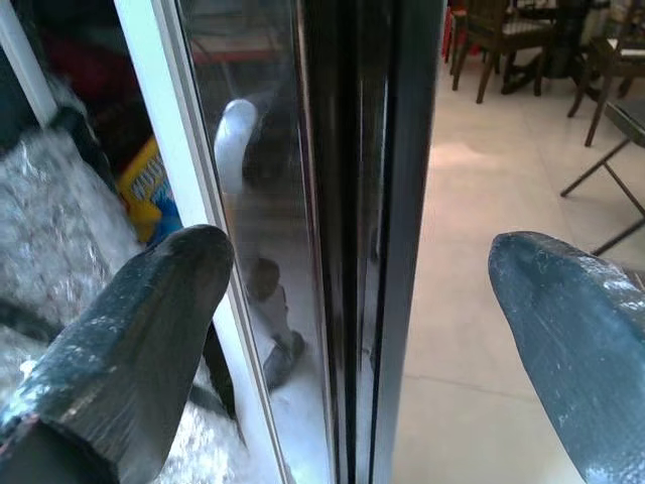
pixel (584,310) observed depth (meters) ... 0.07
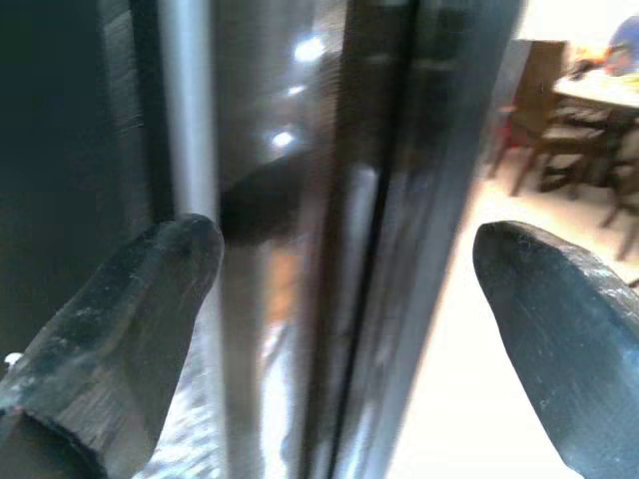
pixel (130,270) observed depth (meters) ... 0.07
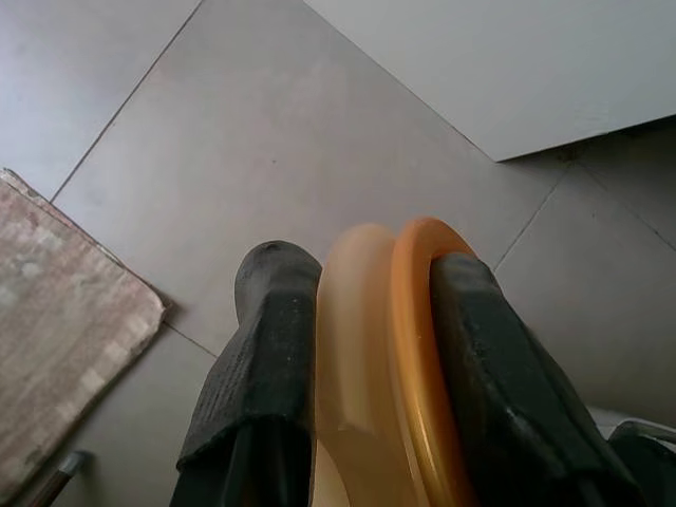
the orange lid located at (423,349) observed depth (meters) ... 0.07
